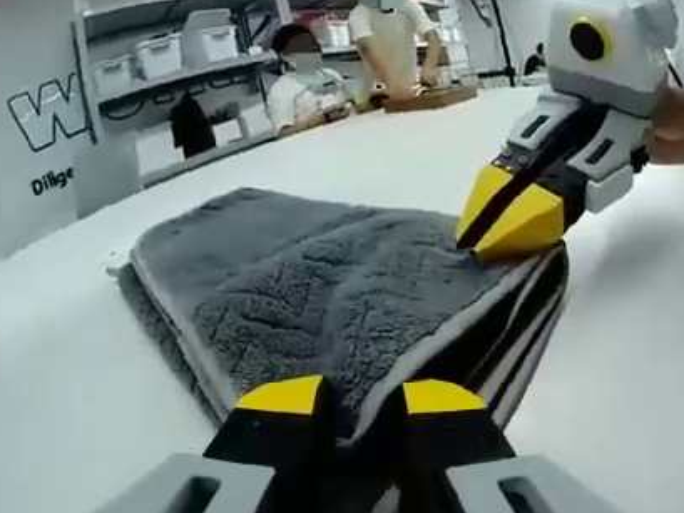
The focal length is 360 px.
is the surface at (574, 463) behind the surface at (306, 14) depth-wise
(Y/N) N.
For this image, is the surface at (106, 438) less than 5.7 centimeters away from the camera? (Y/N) N.
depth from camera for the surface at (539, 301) 15.5 centimeters.
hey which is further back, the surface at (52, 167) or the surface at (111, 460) The surface at (52, 167).
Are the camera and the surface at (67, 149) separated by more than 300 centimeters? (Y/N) N.
